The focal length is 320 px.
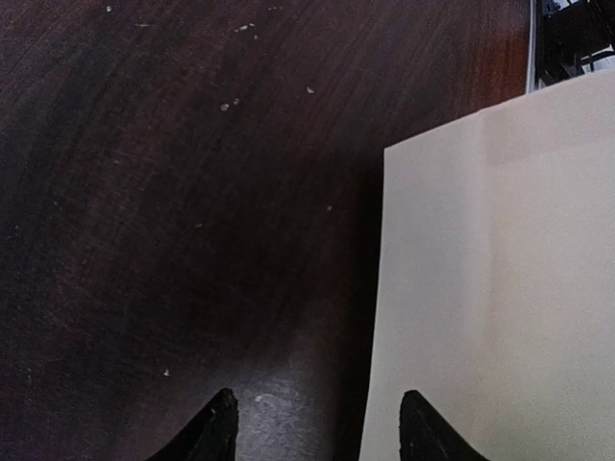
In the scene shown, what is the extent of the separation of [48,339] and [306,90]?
0.170m

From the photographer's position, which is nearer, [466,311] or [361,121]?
[466,311]

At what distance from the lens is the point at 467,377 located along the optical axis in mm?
98

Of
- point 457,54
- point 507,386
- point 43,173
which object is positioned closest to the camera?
point 507,386

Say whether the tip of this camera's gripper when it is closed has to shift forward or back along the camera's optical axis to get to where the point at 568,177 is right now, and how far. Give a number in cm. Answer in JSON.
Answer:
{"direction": "back", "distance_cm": 1.7}

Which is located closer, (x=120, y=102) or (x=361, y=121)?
(x=120, y=102)

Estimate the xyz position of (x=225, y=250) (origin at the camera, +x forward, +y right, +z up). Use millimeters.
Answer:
(135, -39, -4)

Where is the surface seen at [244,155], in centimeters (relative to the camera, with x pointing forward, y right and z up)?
(14.0, -3.2, 3.8)

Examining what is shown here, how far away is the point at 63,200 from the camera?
110 millimetres

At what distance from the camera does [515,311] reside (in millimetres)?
88

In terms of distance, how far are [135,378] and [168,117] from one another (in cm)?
11.7

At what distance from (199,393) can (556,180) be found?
0.161 m

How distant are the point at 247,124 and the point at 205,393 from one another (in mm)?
124

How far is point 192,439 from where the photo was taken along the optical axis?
6.3cm

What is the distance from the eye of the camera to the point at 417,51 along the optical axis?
181 millimetres

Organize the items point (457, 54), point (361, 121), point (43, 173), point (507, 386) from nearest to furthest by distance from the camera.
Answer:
point (507, 386), point (43, 173), point (361, 121), point (457, 54)

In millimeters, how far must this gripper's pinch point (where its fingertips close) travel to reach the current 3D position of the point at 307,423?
65

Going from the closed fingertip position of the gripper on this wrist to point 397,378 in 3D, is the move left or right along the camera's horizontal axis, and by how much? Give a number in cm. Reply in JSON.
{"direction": "right", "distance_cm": 3.4}

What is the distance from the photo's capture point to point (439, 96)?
0.185 meters

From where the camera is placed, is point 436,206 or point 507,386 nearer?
point 507,386

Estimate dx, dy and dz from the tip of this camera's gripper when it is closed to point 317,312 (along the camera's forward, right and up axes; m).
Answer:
(0.056, 0.000, 0.019)

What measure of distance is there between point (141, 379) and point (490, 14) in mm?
377

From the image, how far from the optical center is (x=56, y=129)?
0.353ft

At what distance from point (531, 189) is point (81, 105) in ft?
0.603

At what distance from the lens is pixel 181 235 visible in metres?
0.129

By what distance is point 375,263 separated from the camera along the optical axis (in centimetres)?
16.2

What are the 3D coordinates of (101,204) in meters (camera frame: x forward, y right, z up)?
(0.116, -0.091, 0.015)
